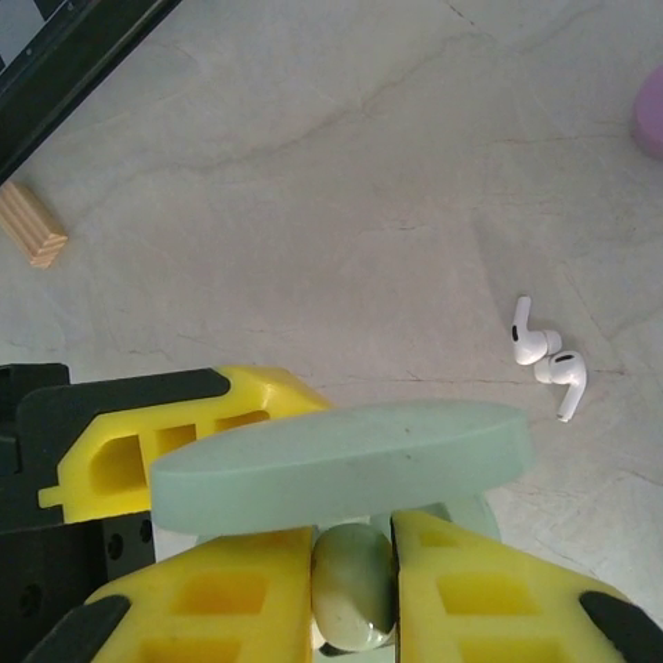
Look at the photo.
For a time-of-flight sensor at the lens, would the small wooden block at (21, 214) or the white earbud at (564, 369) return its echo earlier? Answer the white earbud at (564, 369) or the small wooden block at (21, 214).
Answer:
the white earbud
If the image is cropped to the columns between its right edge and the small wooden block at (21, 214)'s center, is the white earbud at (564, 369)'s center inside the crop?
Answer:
yes
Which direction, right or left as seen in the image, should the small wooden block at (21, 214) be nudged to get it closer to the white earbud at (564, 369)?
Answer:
right
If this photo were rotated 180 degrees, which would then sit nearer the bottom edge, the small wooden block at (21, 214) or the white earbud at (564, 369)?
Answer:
the small wooden block
